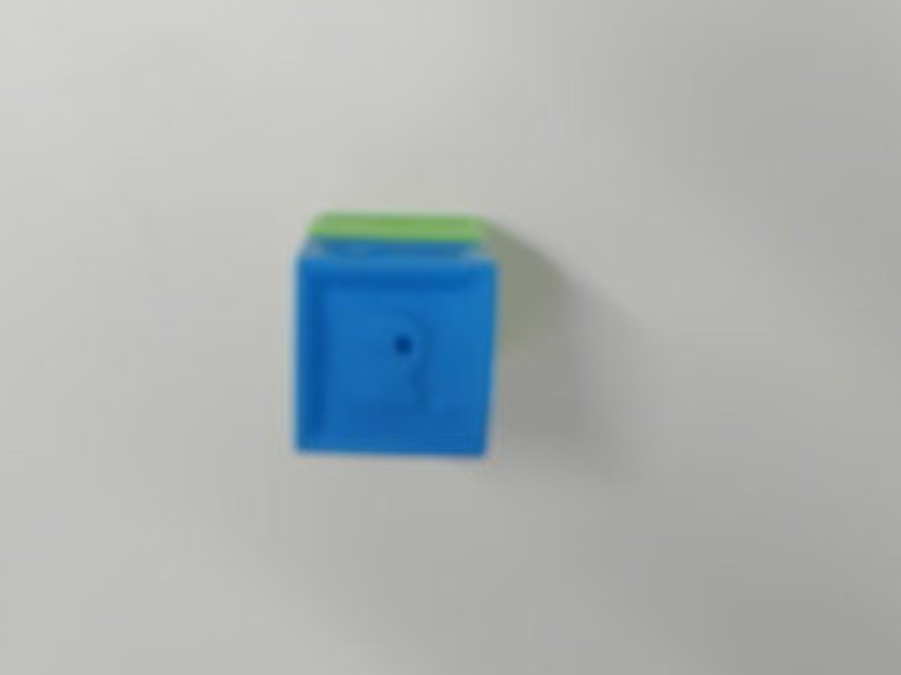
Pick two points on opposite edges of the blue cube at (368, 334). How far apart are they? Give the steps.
Real size ≈ 5.3 cm
Edge pixels: (298, 334), (495, 334)
Size in the image = 495 - 298 = 197 px
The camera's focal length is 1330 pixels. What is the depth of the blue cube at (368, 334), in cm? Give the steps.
Depth = focal length * real size / size in the image = 1330 * 5.3 / 197 = 35.8 cm
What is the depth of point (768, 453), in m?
0.470
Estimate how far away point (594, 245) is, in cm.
45.1
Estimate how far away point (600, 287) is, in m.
0.455
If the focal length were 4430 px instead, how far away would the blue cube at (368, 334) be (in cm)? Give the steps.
Depth = focal length * real size / size in the image = 4430 * 5.3 / 197 = 119.2 cm
